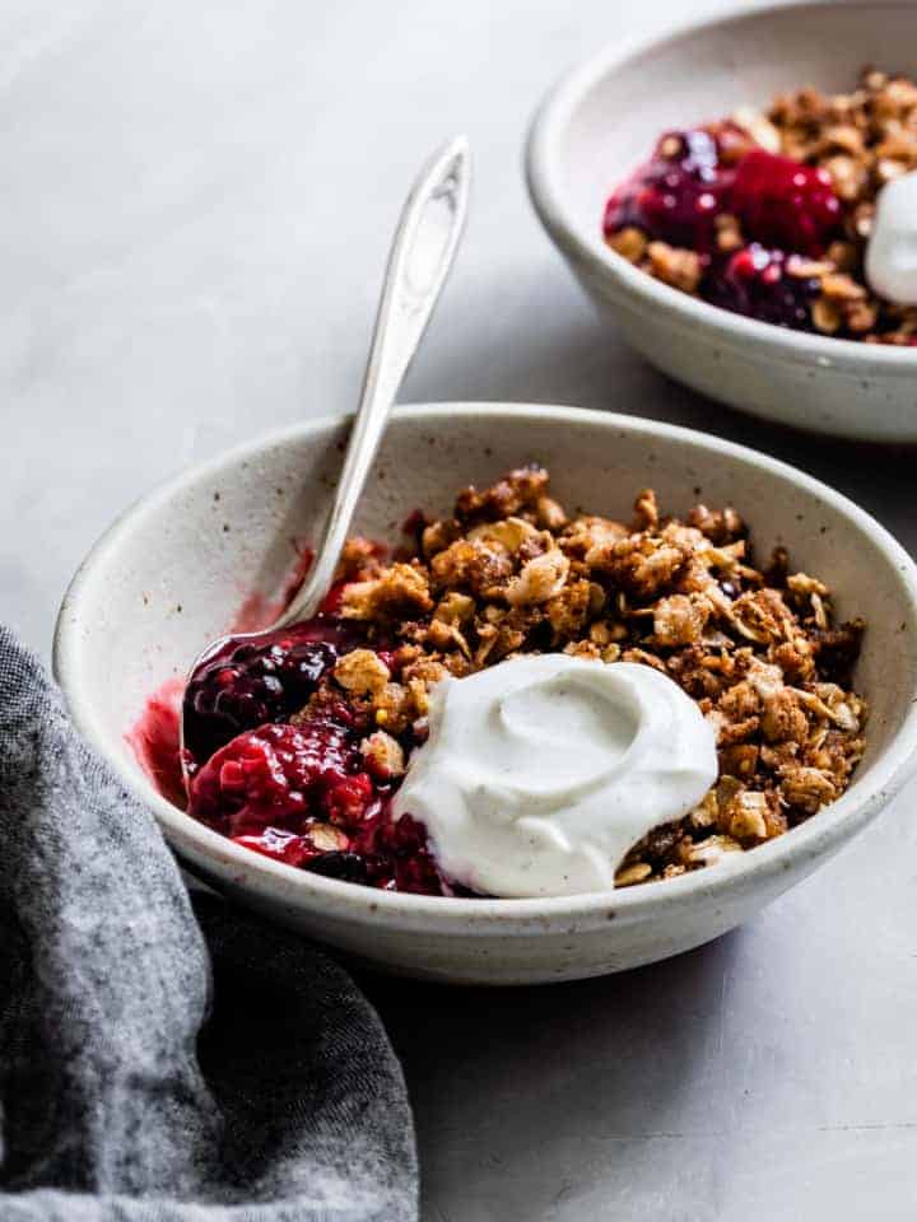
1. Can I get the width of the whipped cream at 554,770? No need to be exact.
about 5 centimetres
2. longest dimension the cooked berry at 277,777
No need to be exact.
about 3 centimetres
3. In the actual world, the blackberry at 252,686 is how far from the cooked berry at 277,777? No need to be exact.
about 3 centimetres
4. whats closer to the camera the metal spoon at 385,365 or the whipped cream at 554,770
the whipped cream
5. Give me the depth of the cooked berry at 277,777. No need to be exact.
about 47 centimetres
